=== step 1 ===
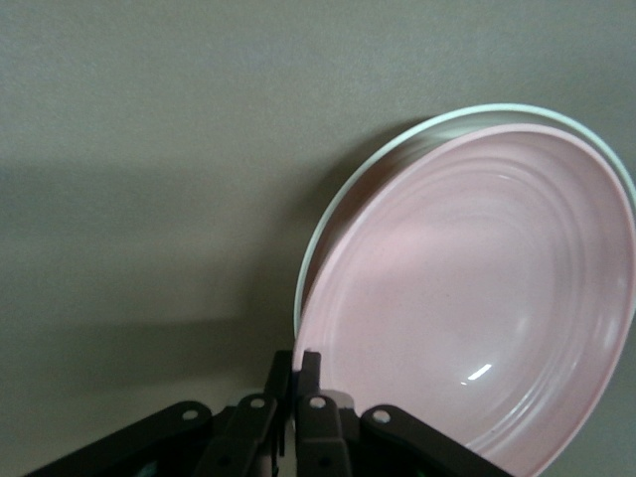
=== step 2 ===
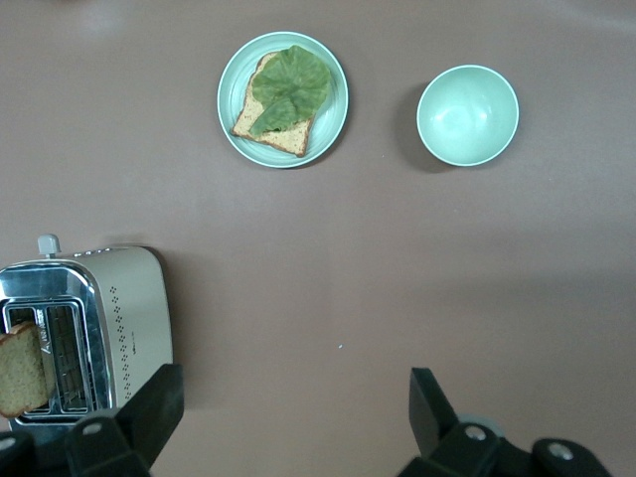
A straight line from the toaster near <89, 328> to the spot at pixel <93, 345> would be 22 millimetres long.
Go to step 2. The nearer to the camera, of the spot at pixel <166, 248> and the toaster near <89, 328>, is the toaster near <89, 328>.
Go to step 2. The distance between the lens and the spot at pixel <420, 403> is 132 millimetres.
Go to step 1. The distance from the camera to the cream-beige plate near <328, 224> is 169 millimetres.
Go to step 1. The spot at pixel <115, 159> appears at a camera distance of 165 millimetres.
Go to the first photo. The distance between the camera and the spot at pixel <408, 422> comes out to 108 millimetres.
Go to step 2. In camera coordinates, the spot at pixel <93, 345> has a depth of 476 millimetres.
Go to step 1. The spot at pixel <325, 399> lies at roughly 120 millimetres from the camera.
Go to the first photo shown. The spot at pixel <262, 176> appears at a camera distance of 180 millimetres.
